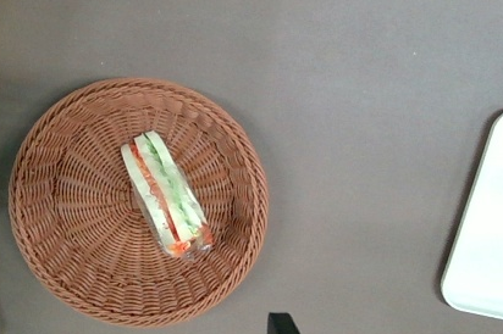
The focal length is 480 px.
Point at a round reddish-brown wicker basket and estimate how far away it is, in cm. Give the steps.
Location: (75, 200)
Opposite edges: (9, 202), (267, 202)
Apparent span = 267 − 9 = 258 px
Actual span ≈ 29.2 cm
Depth = focal length × actual span ÷ apparent span = 480 × 29.2 ÷ 258 = 54.3 cm
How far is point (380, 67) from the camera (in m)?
0.559
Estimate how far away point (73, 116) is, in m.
0.538
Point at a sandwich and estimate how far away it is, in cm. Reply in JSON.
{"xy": [166, 196], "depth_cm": 48.6}
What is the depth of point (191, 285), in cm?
56.9
